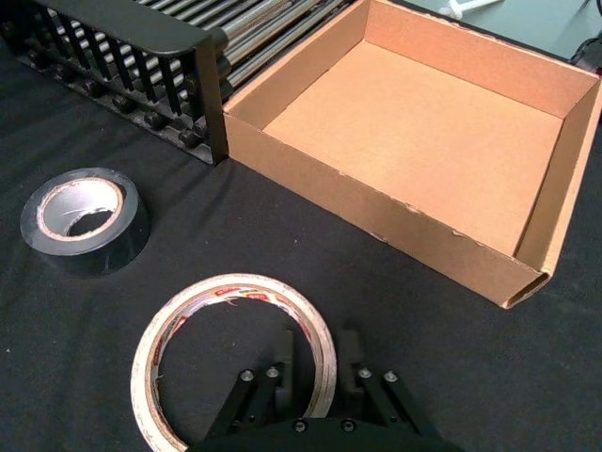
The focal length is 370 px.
Euclidean distance the point at (17, 64) to the white tape at pixel (236, 362) = 314mm.
the dark thick roll at pixel (87, 219) distance to camera = 221mm.
range the dark thick roll at pixel (87, 219) to the point at (170, 180) = 54mm.
more distant: the point at (477, 361) or the point at (258, 164) = The point at (258, 164).
nearest to cam (the point at (24, 17)|the white tape at pixel (236, 362)) = The white tape at pixel (236, 362).
the point at (51, 239) camera depth = 186mm.
